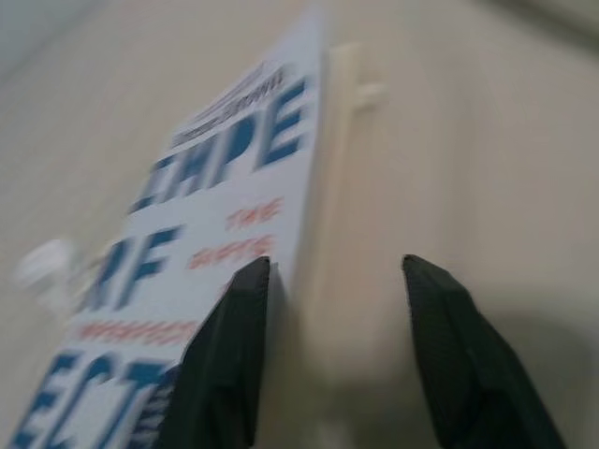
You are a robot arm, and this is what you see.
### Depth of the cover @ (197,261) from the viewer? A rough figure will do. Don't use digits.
Fourteen centimetres

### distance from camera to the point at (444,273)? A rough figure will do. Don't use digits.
Nine centimetres

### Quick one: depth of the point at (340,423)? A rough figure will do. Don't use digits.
Nine centimetres

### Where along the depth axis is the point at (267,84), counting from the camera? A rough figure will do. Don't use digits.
Eighteen centimetres

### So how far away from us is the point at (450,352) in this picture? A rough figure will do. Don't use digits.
Eight centimetres

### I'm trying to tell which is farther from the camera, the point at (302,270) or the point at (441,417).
The point at (302,270)

